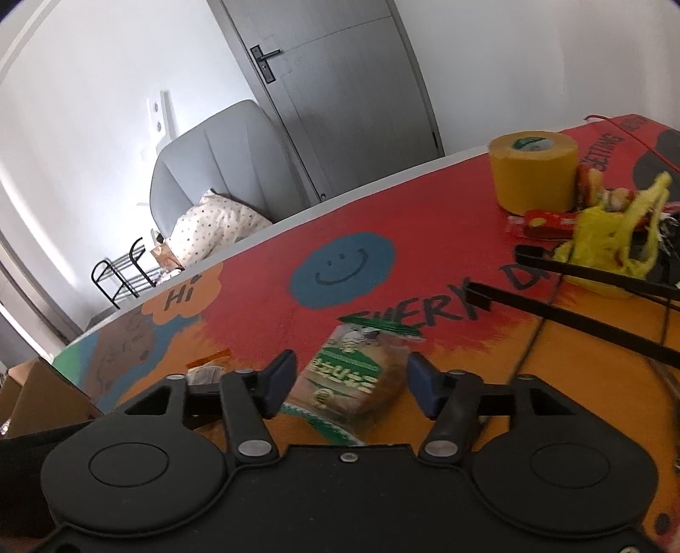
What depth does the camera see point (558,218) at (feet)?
0.6 ft.

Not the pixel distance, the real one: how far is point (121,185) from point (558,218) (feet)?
7.2 ft.

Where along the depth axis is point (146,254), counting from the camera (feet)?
5.5 ft.

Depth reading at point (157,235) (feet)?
5.3 ft.

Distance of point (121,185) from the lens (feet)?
5.2 ft.

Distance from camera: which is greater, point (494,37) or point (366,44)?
Point (366,44).

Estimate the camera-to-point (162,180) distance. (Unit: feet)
2.7 ft.

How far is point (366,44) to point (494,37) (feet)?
3.0 ft.

